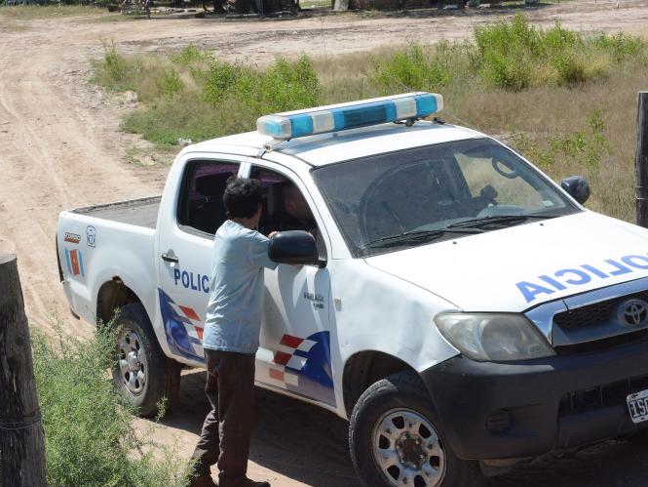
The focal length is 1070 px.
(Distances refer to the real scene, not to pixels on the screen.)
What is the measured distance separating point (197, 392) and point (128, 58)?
79.5ft

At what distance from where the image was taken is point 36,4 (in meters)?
57.1

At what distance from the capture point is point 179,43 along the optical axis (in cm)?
3734

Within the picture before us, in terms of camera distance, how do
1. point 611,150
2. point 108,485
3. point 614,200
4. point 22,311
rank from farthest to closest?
point 611,150 > point 614,200 > point 108,485 > point 22,311

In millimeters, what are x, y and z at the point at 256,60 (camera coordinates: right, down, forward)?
(-1943, -5267, 30937)

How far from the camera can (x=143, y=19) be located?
158ft

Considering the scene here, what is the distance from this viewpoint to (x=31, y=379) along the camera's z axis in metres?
4.26

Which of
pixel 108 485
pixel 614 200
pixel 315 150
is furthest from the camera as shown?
pixel 614 200

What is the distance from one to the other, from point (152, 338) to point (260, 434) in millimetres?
939

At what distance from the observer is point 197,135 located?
1872 cm

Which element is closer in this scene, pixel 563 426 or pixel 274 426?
pixel 563 426

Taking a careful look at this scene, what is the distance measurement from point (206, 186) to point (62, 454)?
2105 millimetres

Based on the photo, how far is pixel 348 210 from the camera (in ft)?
18.5

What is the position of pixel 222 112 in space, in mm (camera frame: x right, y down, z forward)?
(-1839, -2369, 19421)

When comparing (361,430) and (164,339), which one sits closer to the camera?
(361,430)

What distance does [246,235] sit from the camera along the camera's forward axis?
5.32 meters

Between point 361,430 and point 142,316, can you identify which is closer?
point 361,430

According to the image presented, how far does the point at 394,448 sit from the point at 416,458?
12cm

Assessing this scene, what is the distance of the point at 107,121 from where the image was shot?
2156cm

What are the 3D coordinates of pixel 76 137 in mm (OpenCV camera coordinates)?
(-4650, -1995, 20107)

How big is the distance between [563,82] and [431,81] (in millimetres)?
2946

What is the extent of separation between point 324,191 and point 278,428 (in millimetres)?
1971

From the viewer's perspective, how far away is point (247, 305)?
5.41 metres
